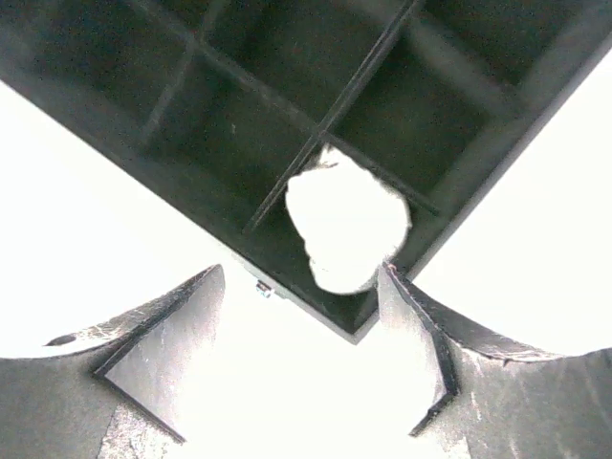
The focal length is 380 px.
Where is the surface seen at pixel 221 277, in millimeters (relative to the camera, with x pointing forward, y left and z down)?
(141, 35, 19)

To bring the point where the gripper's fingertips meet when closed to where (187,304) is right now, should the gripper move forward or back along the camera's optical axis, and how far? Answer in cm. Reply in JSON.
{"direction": "back", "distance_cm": 4.6}

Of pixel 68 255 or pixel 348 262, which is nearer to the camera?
pixel 348 262

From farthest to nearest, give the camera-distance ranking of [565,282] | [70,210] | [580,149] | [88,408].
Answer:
1. [70,210]
2. [565,282]
3. [580,149]
4. [88,408]

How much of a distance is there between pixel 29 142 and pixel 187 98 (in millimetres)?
158

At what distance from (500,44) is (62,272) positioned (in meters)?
0.375

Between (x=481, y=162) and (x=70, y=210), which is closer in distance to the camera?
(x=481, y=162)

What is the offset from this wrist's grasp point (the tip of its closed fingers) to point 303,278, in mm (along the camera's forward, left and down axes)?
(74, 1, 12)

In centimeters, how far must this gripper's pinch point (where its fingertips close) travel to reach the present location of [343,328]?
7.6

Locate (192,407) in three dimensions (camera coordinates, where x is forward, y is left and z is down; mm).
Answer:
(110, 36, 53)

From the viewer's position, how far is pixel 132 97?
270mm

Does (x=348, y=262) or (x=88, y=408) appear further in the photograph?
(x=348, y=262)

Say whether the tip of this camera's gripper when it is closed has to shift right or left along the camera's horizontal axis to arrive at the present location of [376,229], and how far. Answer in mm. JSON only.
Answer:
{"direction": "right", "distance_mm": 41}

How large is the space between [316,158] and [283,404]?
0.711ft

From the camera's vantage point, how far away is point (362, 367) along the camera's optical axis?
0.298 meters

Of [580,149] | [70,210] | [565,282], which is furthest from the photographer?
[70,210]

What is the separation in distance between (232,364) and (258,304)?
2.48 inches

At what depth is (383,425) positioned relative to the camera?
308mm

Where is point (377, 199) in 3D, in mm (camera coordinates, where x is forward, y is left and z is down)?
(214, -36, -16)

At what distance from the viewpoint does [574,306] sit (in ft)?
0.874

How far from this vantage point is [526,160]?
0.249m

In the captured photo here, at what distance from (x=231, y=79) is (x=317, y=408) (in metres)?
0.267

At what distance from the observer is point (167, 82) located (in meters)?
0.265

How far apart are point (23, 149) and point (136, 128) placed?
0.112m

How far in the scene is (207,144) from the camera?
27.6 cm

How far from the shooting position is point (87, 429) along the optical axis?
6.3 centimetres

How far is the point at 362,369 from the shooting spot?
0.979 ft
